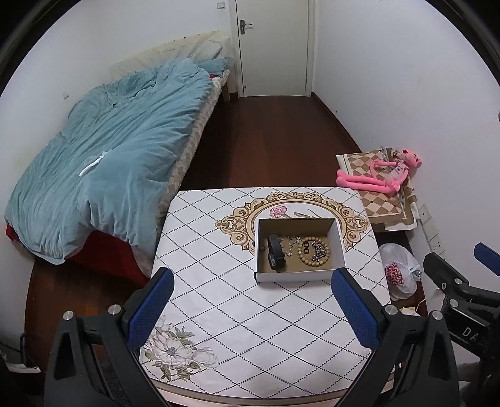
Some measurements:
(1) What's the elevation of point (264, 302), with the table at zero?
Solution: 0 mm
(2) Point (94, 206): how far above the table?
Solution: 147 mm
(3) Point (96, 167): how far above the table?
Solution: 183 mm
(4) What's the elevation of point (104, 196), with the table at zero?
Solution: 148 mm
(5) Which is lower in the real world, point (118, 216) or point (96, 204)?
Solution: Point (118, 216)
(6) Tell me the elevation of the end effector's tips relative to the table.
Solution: 278 mm
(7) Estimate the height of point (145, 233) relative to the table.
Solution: 46 mm
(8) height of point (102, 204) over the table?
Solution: 140 mm
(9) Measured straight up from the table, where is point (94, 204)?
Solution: 150 mm
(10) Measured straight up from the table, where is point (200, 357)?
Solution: 0 mm
